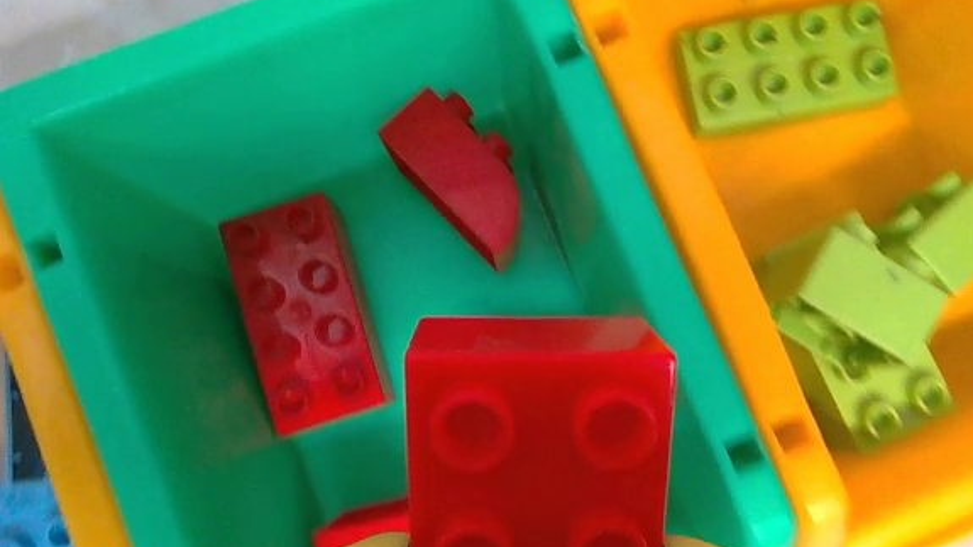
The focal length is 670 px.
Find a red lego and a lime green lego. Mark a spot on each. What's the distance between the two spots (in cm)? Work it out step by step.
Red lego: pixel (538, 419), depth ≈ 7.7 cm
Lime green lego: pixel (780, 66), depth ≈ 20.2 cm
Offset across the image ≈ 11.8 cm
Depth offset = 20.2 − 7.7 = 12.5 cm
Distance = √(offset across the image² + depth offset²) = √(11.8² + 12.5²) = 17.2 cm
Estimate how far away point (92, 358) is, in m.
0.129
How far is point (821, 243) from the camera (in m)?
0.157
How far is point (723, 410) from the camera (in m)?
0.129
